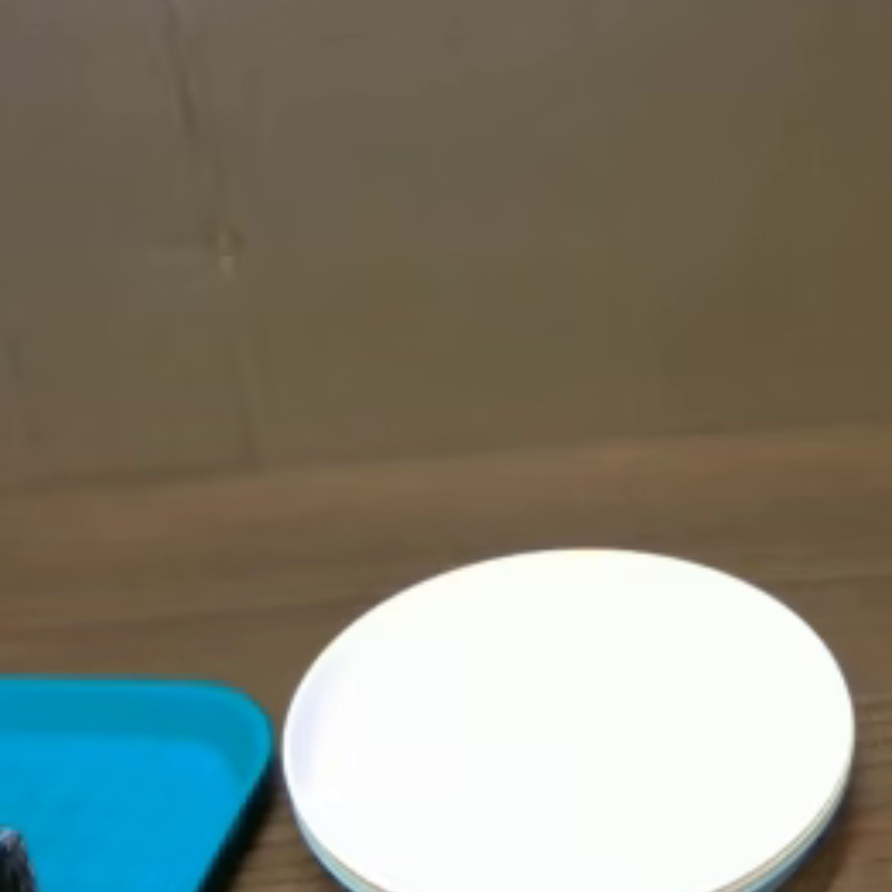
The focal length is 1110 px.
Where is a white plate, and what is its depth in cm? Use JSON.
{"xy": [569, 726], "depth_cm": 38.8}
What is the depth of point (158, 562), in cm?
54.7
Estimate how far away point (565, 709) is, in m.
0.396
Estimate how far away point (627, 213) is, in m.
0.588
